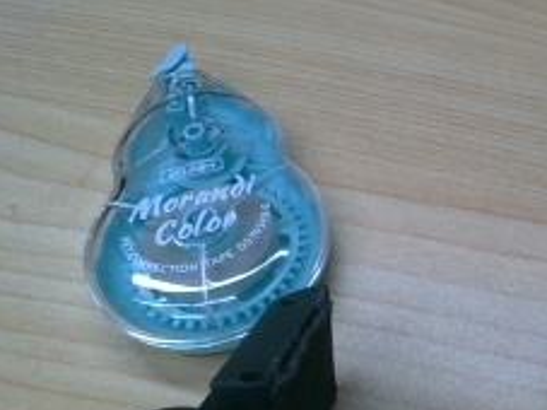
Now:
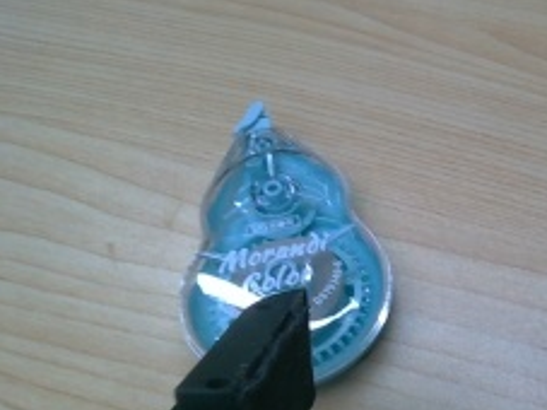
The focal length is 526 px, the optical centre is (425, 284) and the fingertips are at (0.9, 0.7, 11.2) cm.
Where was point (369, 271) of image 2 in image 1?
[306, 219]
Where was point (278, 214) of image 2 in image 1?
[199, 158]
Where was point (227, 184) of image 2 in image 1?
[143, 130]
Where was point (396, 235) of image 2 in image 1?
[337, 181]
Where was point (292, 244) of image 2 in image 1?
[214, 188]
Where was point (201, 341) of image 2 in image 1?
[110, 303]
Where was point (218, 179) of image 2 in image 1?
[133, 126]
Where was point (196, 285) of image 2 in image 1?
[105, 240]
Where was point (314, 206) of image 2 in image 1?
[243, 151]
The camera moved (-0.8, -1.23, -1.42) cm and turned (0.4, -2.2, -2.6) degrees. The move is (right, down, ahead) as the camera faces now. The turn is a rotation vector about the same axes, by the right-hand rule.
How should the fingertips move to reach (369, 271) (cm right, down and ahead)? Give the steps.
Same point in image 1: (306, 219)
Lens distortion: small
With the camera's turn undone = (306, 219) rotated by (-0.4, 2.2, 2.6) degrees = (330, 218)
Shift in y = 218 - 271 = -53 px
Pixels from centre = 218 - 284 = -66 px
Depth = (focal length * move down - pixels from centre * move ahead) / shift = (526 * (-1.23) - (-66) * (-1.42)) / (-53) = (-646.98 - 93.72) / (-53) = -740.7 / (-53) = 14.0 cm
Right of the camera = (x - centre x) * depth / focal length = (369 - 425) * 14.0 / 526 = -1.5 cm
Down from the camera = (y - centre y) * depth / focal length = (271 - 284) * 14.0 / 526 = -0.3 cm
Offset = (right, down, depth) - fingertips = (-1.5, -0.3, 14.0) - (0.9, 0.7, 11.2) = (-2.4, -1.0, 2.8) cm
Between the fingers? no
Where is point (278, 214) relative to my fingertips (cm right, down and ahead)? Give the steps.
Same point in image 1: (199, 158)
Lens distortion: small
With the camera's turn undone = (199, 158) rotated by (-0.4, 2.2, 2.6) degrees = (229, 154)
Shift in y = 154 - 214 = -60 px
Pixels from centre = 154 - 284 = -130 px
Depth = (focal length * move down - pixels from centre * move ahead) / shift = (526 * (-1.23) - (-130) * (-1.42)) / (-60) = (-646.98 - 184.6) / (-60) = -831.58 / (-60) = 13.9 cm
Right of the camera = (x - centre x) * depth / focal length = (278 - 425) * 13.9 / 526 = -3.9 cm
Down from the camera = (y - centre y) * depth / focal length = (214 - 284) * 13.9 / 526 = -1.8 cm
Offset = (right, down, depth) - fingertips = (-3.9, -1.8, 13.9) - (0.9, 0.7, 11.2) = (-4.8, -2.5, 2.7) cm
Between the fingers? no
